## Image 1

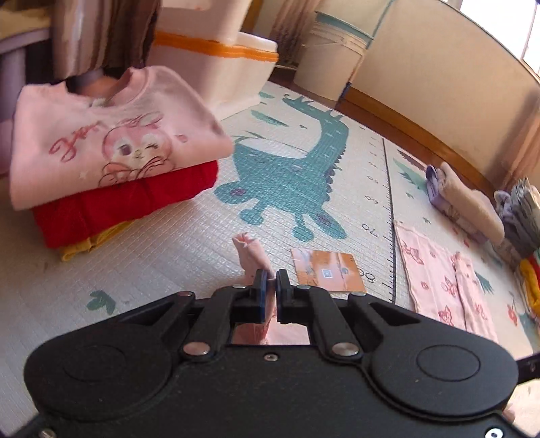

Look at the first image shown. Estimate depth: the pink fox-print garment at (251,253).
172 millimetres
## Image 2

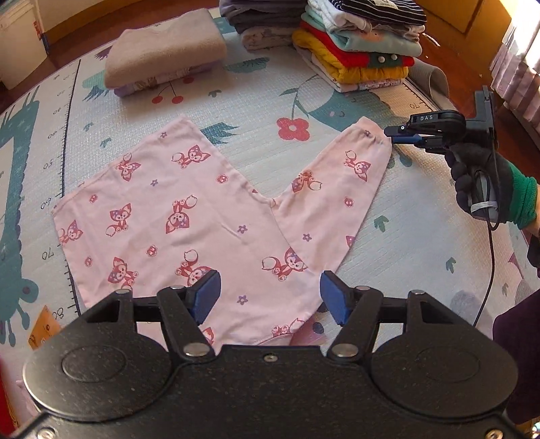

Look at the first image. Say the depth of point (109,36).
300 millimetres
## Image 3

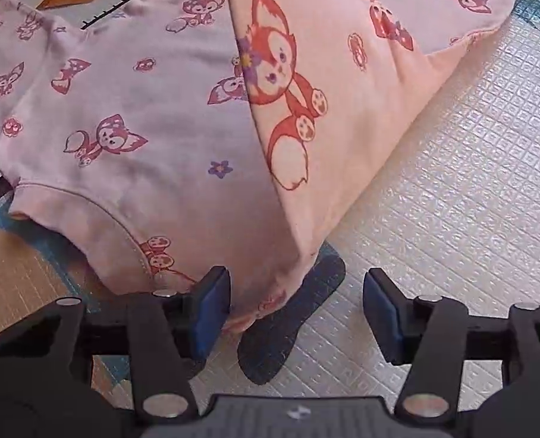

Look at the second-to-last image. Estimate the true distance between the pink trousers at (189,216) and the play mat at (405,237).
300 millimetres
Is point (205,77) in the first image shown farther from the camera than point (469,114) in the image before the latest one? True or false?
false
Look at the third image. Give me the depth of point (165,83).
262 millimetres
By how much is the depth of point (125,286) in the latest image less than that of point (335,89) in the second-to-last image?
263 millimetres
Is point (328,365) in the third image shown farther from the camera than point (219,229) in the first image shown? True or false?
false
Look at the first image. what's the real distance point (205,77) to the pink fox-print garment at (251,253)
376 millimetres
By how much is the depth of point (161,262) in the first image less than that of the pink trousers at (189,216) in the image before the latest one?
106 millimetres
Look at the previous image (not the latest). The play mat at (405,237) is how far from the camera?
324 millimetres
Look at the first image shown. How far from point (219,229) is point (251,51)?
424 millimetres
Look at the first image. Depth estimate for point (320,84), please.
1207 millimetres
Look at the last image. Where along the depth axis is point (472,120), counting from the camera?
210 millimetres
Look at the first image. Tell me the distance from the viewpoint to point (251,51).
463 millimetres
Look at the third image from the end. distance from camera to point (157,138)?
181 millimetres
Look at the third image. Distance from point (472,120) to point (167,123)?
166 millimetres
